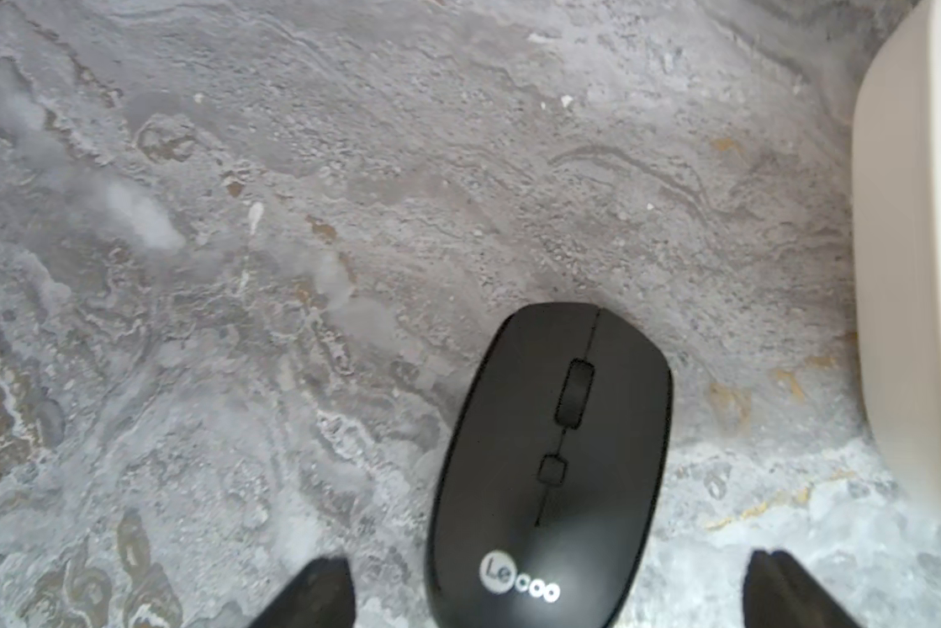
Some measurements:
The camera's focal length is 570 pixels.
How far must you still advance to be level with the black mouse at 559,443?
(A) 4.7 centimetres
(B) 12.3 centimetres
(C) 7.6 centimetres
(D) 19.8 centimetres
(A) 4.7 centimetres
